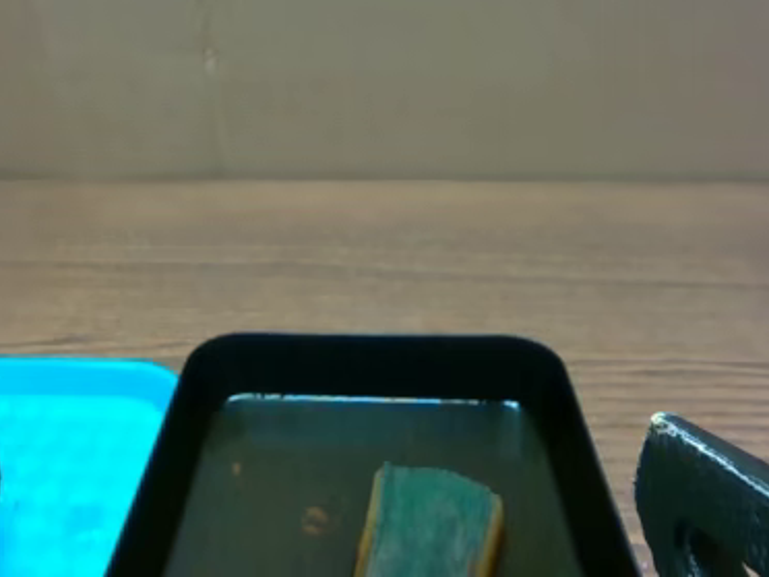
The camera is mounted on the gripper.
Is the sponge at x=431, y=536 located on the left relative to the gripper in this image? Reply YES or NO. -> NO
If I wanted my jaws lined up with the turquoise tray at x=73, y=410, how far would I slide sideways? In metres, please. -> Left: 0.132 m
Measure the sideways offset of the black tray at x=298, y=410 from the jaws. In metres, please. -> Left: 0.009 m
